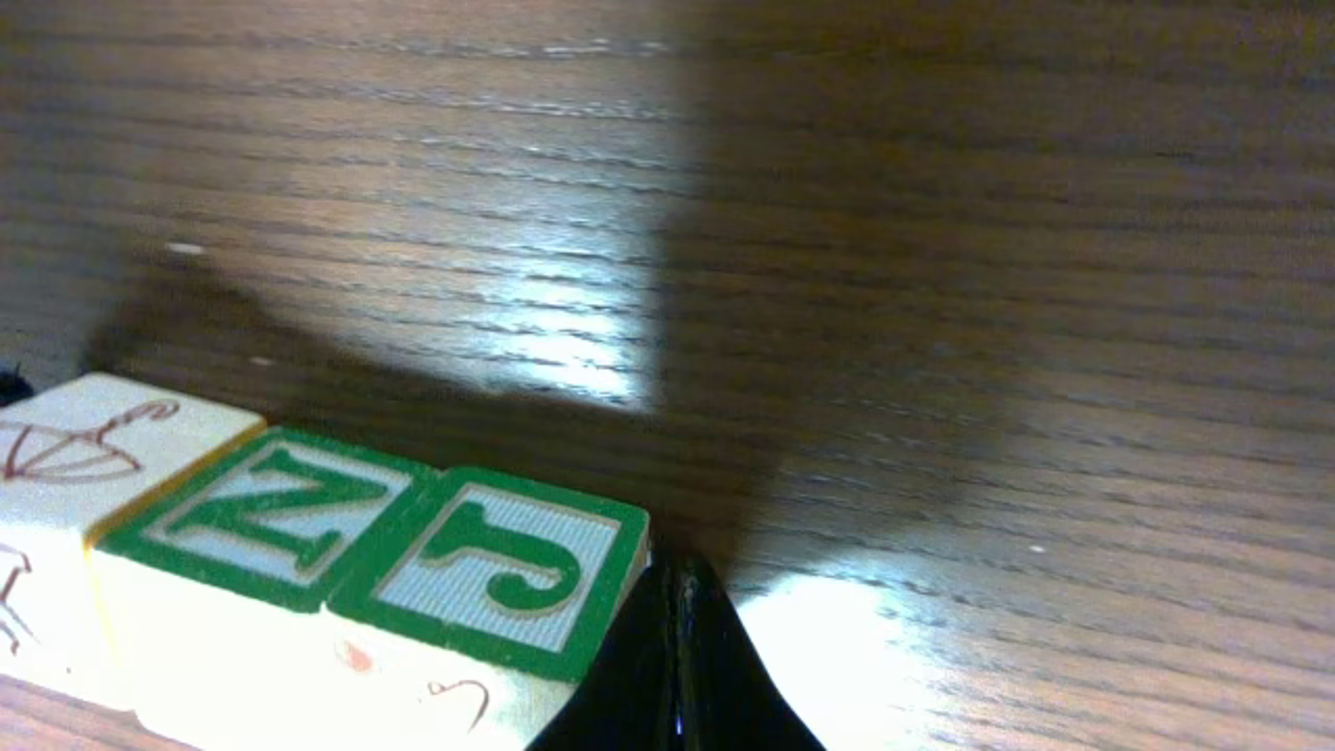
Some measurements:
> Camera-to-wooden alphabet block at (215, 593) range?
Approximately 2.9 inches
